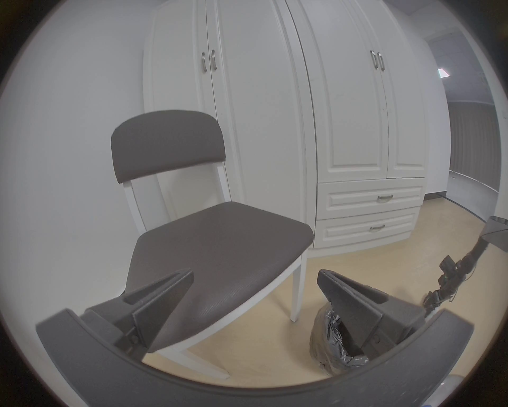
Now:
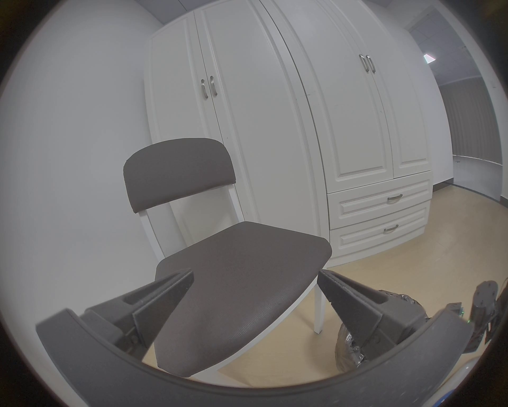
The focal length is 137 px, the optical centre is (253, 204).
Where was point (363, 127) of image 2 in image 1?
[363, 122]
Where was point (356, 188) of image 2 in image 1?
[347, 181]
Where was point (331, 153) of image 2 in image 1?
[327, 143]
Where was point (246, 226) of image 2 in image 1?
[232, 206]
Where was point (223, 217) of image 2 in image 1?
[210, 196]
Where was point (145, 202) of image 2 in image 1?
[131, 171]
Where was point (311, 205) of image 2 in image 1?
[300, 192]
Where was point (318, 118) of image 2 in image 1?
[318, 106]
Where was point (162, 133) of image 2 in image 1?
[156, 104]
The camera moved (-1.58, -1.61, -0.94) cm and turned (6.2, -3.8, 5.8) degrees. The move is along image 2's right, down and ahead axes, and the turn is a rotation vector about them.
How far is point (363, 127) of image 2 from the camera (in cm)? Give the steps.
In image 1: (363, 122)
Lens distortion: too large to triangulate
Depth by eye ≈ 46.4 cm
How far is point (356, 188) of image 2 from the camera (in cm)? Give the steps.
In image 1: (347, 181)
Lens distortion: too large to triangulate
Depth by eye ≈ 54.3 cm
